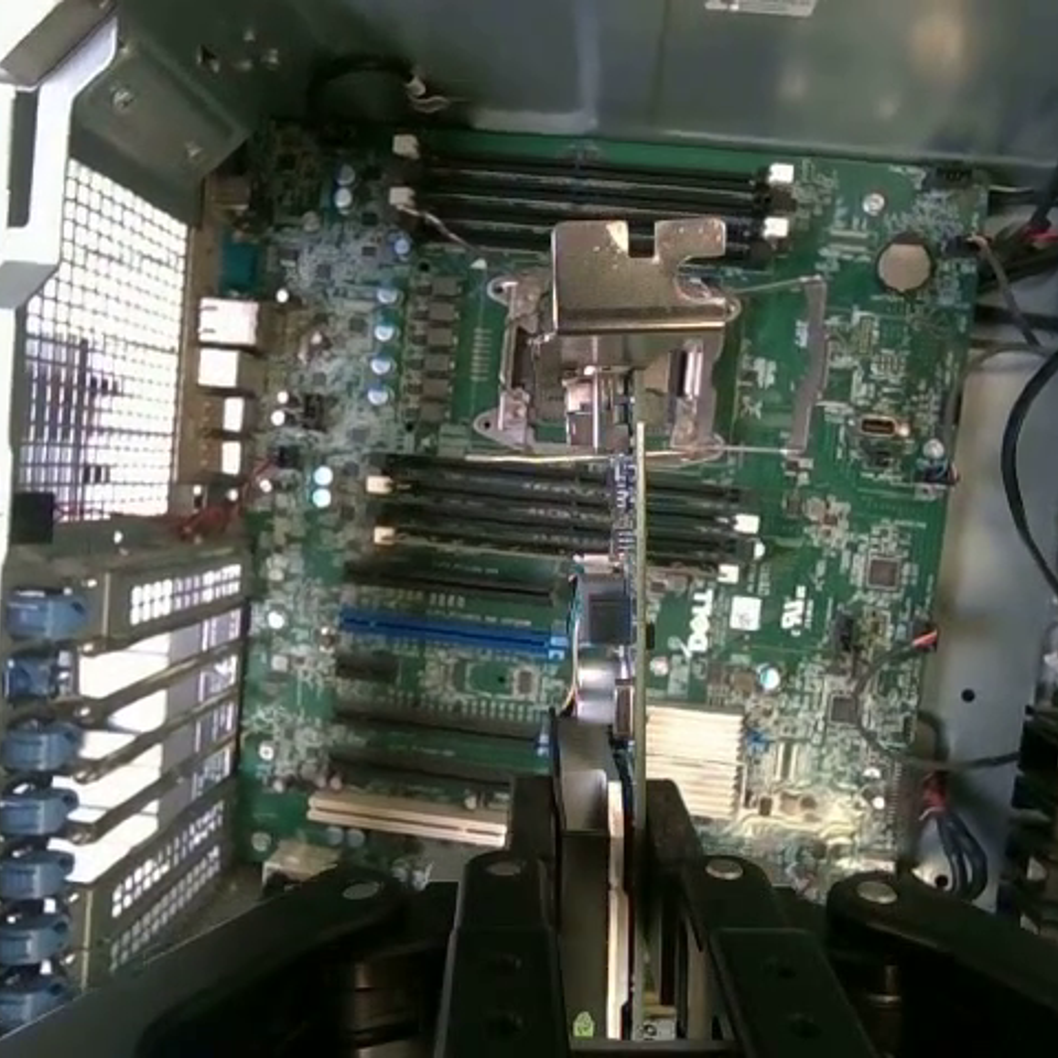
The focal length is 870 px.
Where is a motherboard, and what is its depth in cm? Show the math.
Pixel: (426, 512)
Opposite edges: (248, 496), (941, 536)
Apparent size = √((941 - 248)² + (536 - 496)²) = 694 px
Physical size ≈ 28.7 cm
Depth = focal length · physical size / apparent size = 870 · 28.7 / 694 = 36.0 cm
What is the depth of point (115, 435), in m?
0.293
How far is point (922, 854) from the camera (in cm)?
36.0
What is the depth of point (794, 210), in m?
0.341
